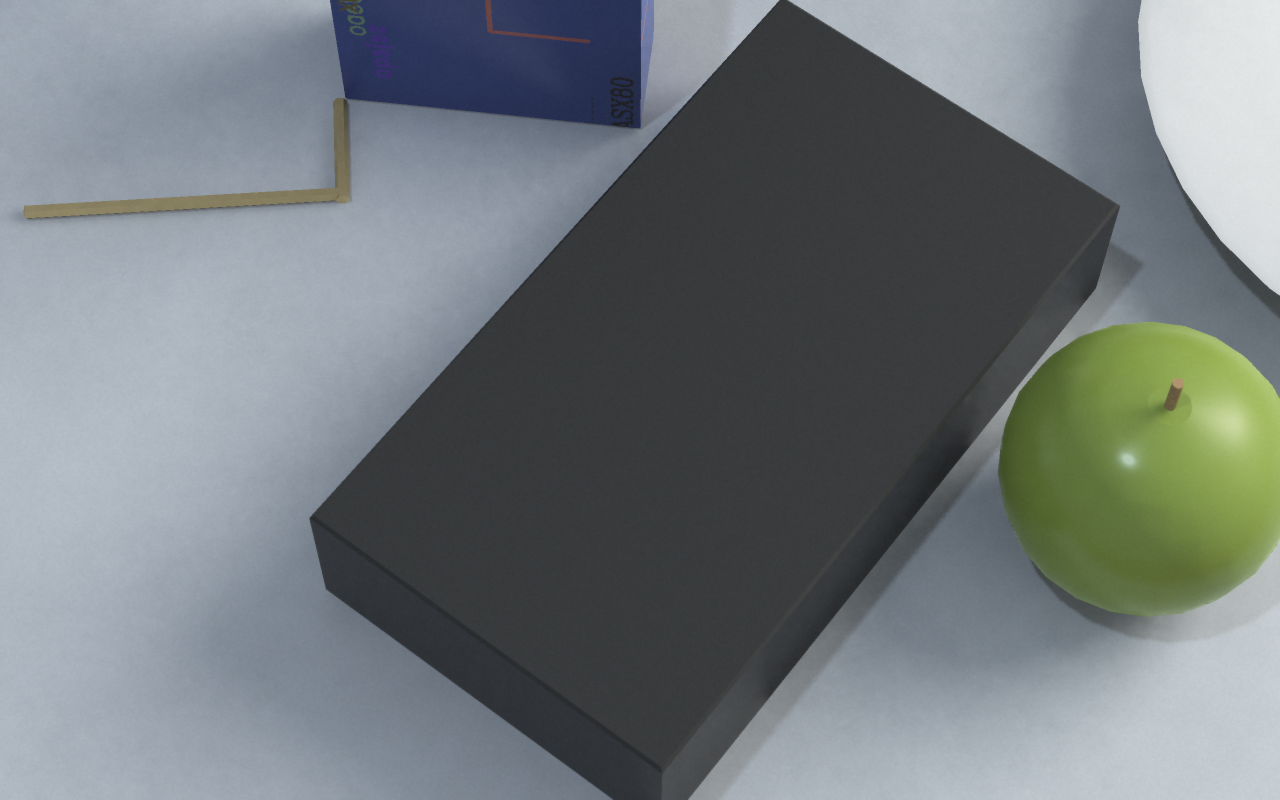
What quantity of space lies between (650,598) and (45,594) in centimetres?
14.4

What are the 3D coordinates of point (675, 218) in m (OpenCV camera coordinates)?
(0.008, -0.041, 0.642)

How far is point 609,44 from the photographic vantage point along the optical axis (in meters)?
0.669

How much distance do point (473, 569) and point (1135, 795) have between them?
6.06 inches

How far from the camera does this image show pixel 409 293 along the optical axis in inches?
26.69

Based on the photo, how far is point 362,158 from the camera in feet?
2.282

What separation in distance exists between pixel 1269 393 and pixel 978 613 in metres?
0.083

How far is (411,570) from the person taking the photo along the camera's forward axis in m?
0.601

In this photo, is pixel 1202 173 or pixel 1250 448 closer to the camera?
pixel 1250 448

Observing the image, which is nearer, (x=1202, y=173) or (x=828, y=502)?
(x=828, y=502)

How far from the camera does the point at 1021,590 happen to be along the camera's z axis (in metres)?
0.642

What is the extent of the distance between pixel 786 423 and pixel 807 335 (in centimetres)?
2.3

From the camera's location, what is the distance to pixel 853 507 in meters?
0.608

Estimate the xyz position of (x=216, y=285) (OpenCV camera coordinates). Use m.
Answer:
(-0.102, -0.028, 0.679)

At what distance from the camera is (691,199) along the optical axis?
2.113ft

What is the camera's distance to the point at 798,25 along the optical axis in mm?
667

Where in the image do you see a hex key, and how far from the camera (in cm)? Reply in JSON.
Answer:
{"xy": [223, 199], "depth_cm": 68.6}
